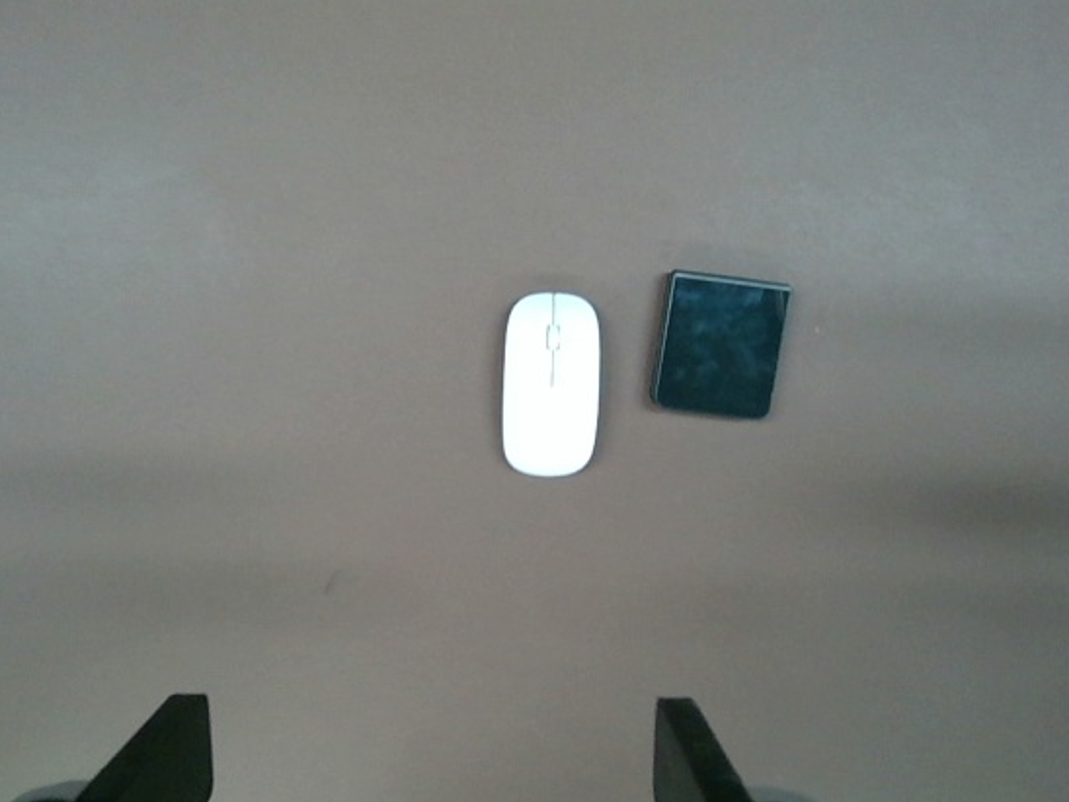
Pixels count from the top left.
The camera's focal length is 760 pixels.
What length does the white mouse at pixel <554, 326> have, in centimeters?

around 11.0 cm

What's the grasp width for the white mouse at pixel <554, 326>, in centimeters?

Around 5.6 cm across.

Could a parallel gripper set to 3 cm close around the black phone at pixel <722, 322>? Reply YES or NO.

NO

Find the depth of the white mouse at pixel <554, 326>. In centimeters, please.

The depth is 45.1 cm.

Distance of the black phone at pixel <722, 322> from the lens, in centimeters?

Depth: 45.6 cm.

